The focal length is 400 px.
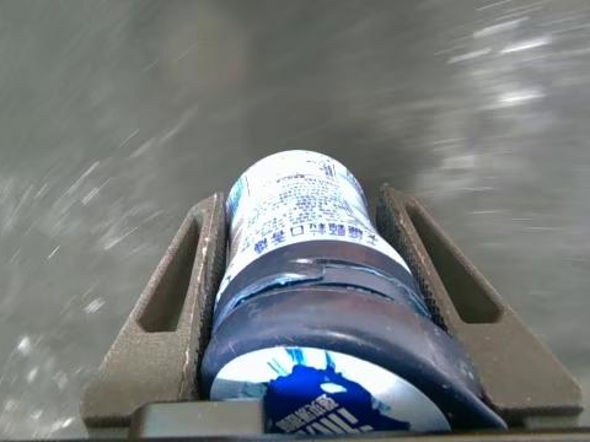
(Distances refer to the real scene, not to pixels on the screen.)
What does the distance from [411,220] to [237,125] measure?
0.094 m

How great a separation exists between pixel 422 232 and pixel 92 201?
141 millimetres

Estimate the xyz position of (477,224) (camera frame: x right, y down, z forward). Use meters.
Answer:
(0.097, 0.002, 0.218)

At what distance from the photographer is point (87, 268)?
183 millimetres

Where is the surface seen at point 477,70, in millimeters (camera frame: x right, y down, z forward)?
(84, -69, 187)

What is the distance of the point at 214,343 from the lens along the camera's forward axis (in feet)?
0.244

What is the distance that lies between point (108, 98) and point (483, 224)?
19.5 centimetres

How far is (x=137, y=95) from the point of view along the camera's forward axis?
16.1 cm

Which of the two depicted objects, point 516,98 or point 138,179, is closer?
point 138,179

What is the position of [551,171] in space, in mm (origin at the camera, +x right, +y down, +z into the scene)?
(134, -26, 215)

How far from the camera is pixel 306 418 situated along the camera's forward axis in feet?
0.237

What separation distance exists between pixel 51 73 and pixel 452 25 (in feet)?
0.560

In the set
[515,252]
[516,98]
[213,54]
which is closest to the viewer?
[213,54]

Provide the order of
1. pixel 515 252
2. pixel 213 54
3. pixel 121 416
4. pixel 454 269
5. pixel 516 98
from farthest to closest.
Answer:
1. pixel 515 252
2. pixel 516 98
3. pixel 213 54
4. pixel 454 269
5. pixel 121 416

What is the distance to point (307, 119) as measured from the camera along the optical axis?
0.588 ft

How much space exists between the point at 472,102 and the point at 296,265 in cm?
15.6

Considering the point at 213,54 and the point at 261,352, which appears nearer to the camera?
the point at 261,352

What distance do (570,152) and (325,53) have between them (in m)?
0.141

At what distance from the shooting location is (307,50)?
16.9cm

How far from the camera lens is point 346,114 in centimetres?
18.2

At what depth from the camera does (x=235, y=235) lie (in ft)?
0.342

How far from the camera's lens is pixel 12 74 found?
0.149 meters

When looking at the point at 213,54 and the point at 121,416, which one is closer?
the point at 121,416
